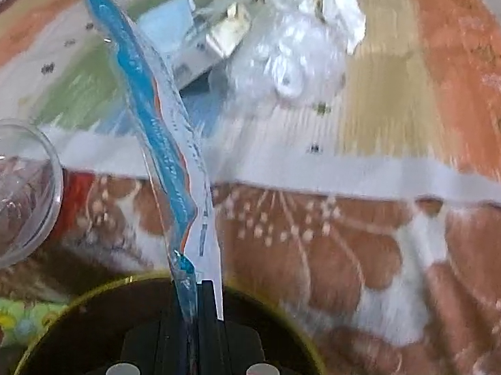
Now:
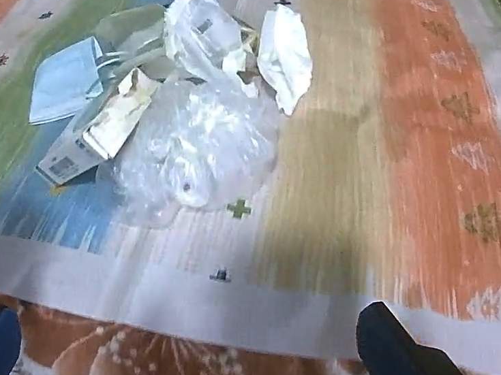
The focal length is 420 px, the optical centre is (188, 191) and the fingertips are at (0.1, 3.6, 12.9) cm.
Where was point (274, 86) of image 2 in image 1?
[338, 31]
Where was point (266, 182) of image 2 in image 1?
[339, 93]
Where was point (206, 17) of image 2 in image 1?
out of view
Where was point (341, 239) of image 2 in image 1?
[404, 126]
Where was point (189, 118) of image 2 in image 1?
[284, 30]
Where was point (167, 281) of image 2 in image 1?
[271, 153]
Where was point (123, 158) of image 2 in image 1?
[233, 61]
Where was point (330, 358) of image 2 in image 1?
[409, 200]
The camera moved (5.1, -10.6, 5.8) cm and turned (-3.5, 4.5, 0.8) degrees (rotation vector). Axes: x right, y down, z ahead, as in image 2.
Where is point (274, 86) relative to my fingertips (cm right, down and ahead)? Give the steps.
Same point in image 1: (338, 31)
Lens distortion: too large to triangulate
Depth by eye ≈ 34.7 cm
Right of the camera ≈ 7.4 cm
Down from the camera ≈ -9.1 cm
From the fingertips = (right, down, depth) - fingertips = (7.4, -9.1, 34.7) - (0.1, 3.6, 12.9) = (7.3, -12.7, 21.8) cm
Would the fingertips close on that exact spot? no
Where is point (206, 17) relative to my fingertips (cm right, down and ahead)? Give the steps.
Same point in image 1: out of view, so can't triangulate
Depth by eye ≈ 29.4 cm
Right of the camera ≈ 1.4 cm
Down from the camera ≈ -13.0 cm
From the fingertips = (right, down, depth) - fingertips = (1.4, -13.0, 29.4) - (0.1, 3.6, 12.9) = (1.3, -16.6, 16.5) cm
Would the fingertips close on that exact spot? no
